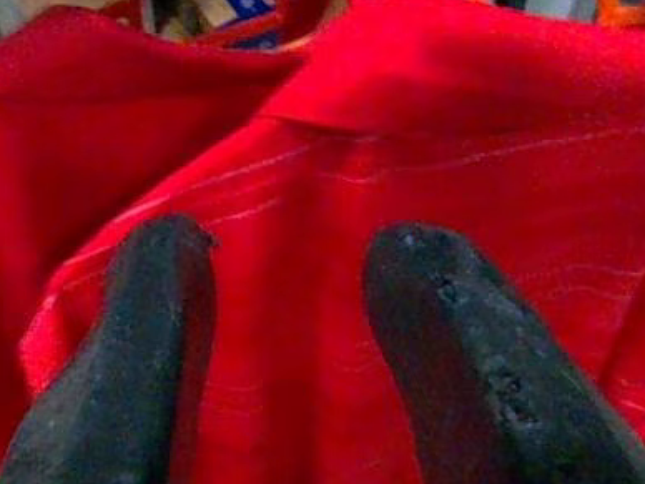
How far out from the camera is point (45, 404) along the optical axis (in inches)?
2.46

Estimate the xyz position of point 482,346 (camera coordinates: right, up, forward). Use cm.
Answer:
(1.6, -1.1, 7.1)

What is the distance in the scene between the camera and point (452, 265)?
0.084m

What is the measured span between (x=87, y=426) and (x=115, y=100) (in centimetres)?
18.5

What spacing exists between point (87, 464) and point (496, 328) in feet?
0.140

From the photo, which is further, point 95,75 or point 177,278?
point 95,75

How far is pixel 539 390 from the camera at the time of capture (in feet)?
0.220

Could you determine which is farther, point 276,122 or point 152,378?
point 276,122

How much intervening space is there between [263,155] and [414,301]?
123mm

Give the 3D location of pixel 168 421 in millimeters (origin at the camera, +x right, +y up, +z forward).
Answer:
(-14, -17, 62)

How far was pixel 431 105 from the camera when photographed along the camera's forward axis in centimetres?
20.1

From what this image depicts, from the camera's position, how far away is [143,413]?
61 mm

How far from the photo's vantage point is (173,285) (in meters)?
0.079

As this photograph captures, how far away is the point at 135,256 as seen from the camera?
0.084 m

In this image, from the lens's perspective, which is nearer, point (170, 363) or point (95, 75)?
point (170, 363)

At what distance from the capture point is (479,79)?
0.658ft

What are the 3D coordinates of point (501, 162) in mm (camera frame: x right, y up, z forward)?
(60, 27, 234)

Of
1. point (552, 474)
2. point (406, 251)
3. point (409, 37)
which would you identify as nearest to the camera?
point (552, 474)

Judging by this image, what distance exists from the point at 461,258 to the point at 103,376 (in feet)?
0.148

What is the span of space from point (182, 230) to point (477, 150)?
15.2 cm

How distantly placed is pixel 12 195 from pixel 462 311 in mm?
200

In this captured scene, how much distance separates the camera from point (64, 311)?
0.200 meters

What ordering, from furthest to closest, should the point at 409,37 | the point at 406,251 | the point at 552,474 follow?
the point at 409,37
the point at 406,251
the point at 552,474
